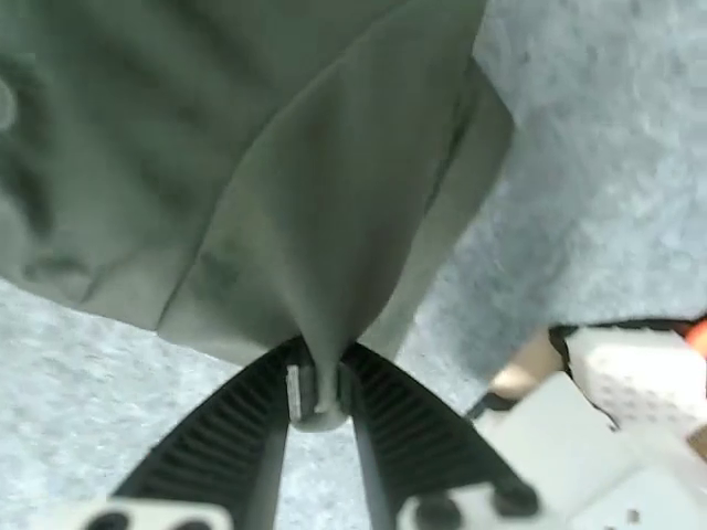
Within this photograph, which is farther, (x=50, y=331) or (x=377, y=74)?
(x=50, y=331)

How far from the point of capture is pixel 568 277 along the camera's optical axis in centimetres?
19.9

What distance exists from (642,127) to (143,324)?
0.187 metres

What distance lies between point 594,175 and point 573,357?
80 millimetres

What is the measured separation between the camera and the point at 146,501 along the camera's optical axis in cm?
7.8

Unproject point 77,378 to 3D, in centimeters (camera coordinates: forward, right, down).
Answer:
(18.8, -10.3, 4.2)

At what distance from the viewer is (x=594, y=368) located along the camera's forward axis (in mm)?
206

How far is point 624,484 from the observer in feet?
0.619

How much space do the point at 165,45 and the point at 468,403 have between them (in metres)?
0.180

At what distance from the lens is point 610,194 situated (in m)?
0.184

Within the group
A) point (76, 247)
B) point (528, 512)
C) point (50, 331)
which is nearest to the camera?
point (528, 512)

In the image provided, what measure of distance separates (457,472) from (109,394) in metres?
0.157

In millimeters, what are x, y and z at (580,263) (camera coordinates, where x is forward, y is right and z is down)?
(197, 90, -1)

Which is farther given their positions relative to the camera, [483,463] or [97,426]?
[97,426]

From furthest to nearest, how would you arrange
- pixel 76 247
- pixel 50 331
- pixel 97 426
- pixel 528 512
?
pixel 97 426 → pixel 50 331 → pixel 76 247 → pixel 528 512

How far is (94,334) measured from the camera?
0.181 m

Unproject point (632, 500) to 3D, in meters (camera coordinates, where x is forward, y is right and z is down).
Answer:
(0.188, 0.106, 0.088)

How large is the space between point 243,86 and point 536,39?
0.297ft

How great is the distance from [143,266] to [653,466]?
0.198 m

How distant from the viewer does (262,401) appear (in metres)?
0.106

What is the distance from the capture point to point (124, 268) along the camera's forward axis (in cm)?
15.7

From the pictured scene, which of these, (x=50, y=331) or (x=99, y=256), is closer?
(x=99, y=256)

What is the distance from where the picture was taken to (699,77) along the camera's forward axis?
167 millimetres
